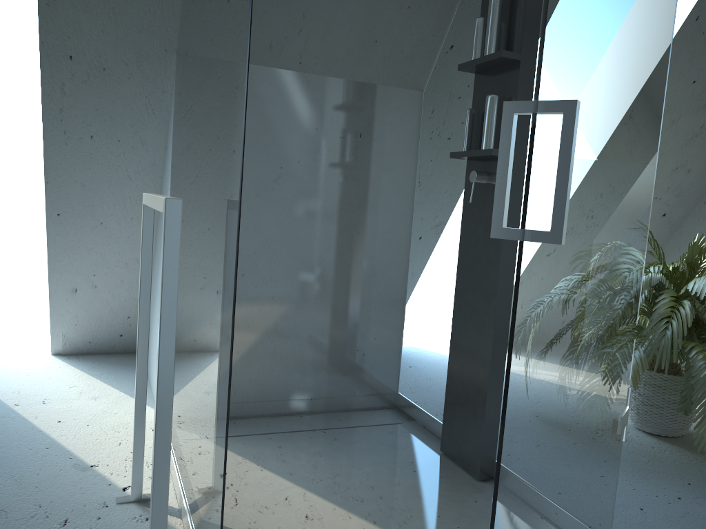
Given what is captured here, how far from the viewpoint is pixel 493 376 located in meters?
1.98

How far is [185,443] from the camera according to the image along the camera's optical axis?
1.66 m

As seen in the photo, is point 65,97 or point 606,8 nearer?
point 606,8

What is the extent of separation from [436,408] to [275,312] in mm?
739

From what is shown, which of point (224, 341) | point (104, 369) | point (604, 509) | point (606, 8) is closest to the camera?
point (606, 8)

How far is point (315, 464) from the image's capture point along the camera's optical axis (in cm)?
206

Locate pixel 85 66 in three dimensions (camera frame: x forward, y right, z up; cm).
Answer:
(214, -94, 69)

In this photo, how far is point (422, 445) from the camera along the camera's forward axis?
230cm

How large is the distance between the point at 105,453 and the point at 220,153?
1231 mm

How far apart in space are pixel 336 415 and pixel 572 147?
209 centimetres

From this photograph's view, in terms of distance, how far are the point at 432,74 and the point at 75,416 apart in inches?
76.2

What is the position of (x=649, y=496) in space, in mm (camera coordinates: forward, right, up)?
(1988, 965, -757)

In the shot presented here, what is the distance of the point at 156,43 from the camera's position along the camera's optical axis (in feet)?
7.04

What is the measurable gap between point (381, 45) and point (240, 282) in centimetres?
107

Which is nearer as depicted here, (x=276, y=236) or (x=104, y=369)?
(x=276, y=236)

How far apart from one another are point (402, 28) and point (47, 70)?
1.29 meters

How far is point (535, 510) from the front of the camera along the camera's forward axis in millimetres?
839

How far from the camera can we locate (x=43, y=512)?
5.31 feet

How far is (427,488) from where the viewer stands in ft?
6.38

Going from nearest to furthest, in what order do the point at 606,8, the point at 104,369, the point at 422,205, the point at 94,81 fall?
the point at 606,8, the point at 94,81, the point at 422,205, the point at 104,369

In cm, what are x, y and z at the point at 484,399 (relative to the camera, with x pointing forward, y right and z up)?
(200, 43, -44)

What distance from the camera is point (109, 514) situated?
64.3 inches

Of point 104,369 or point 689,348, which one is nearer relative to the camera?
point 689,348
